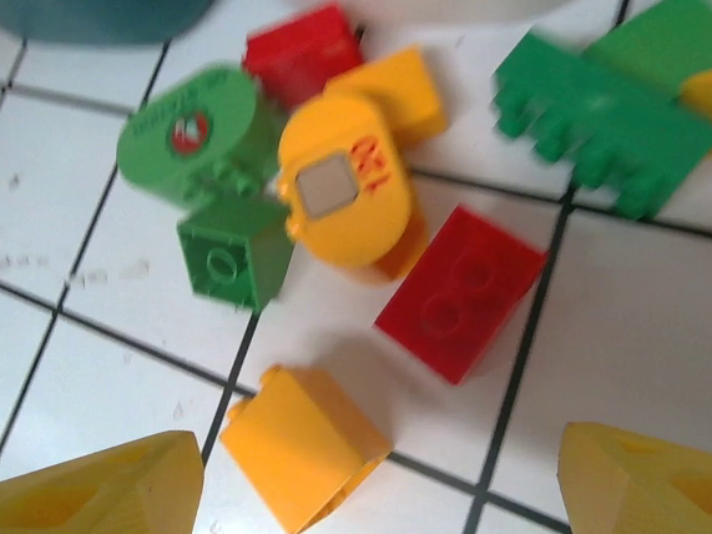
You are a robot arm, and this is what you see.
> In the real world, how wide is the yellow brick at pixel column 304, row 444? [cm] A rough figure will do.
4
> Do you know how wide the green square brick at pixel column 237, row 247 is? [cm] A rough figure will do.
4
> Camera-to-yellow brick at pixel column 304, row 444 range? [cm] A rough figure will do.
14
> Guess how far the green square brick at pixel column 237, row 247 is from the lens. [cm] A rough figure will do.
18
